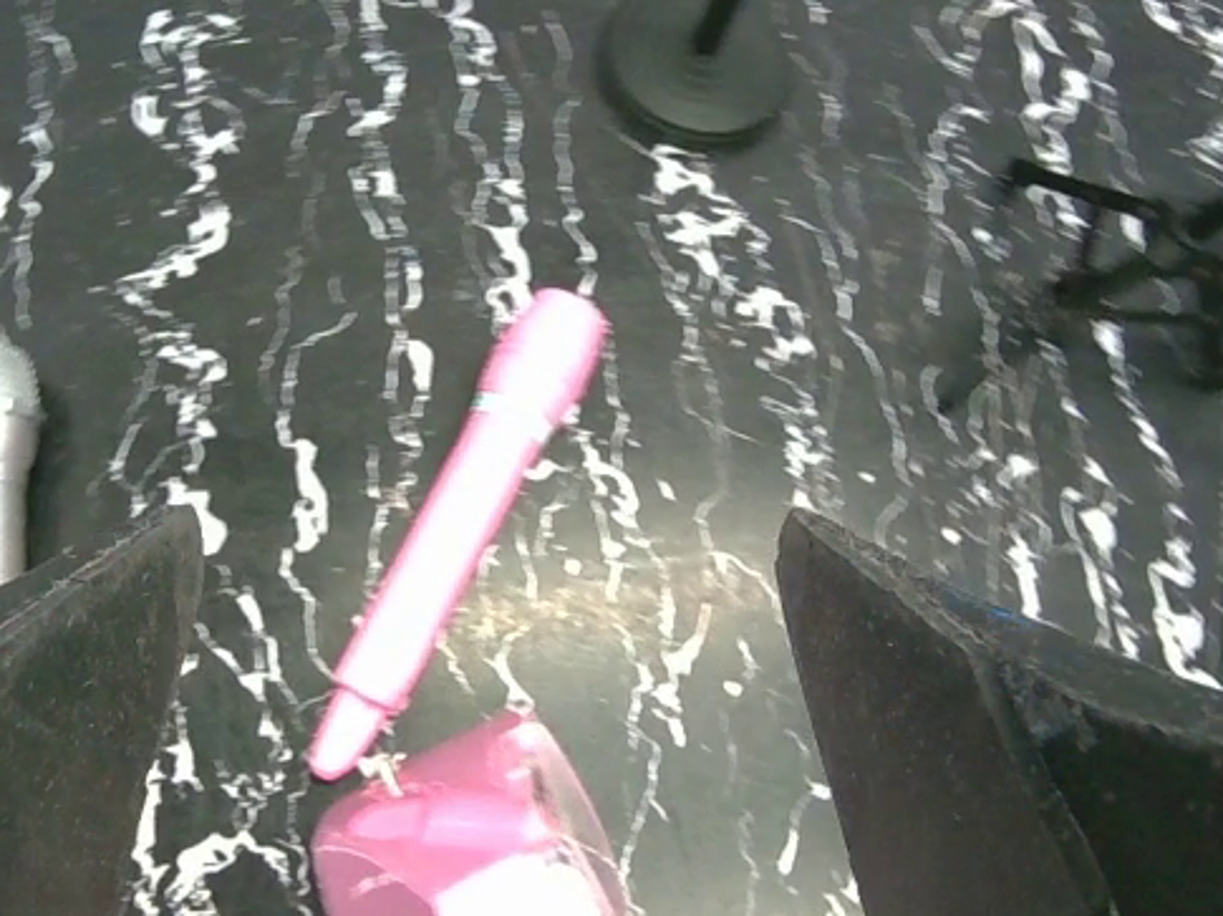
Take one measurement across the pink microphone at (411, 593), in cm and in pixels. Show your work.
Physical span ≈ 23.4 cm
Opposite edges: (311, 769), (580, 298)
Span in the image = √((580 − 311)² + (769 − 298)²) = 542 px
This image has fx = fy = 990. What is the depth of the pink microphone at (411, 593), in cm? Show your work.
Distance = focal length × physical span ÷ span in the image = 990 × 23.4 ÷ 542 = 42.7 cm
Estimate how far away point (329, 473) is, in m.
0.460
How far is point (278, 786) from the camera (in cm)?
41.5
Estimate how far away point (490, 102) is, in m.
0.534
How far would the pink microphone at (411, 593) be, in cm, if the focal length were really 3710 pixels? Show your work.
Distance = focal length × physical span ÷ span in the image = 3710 × 23.4 ÷ 542 = 160.2 cm
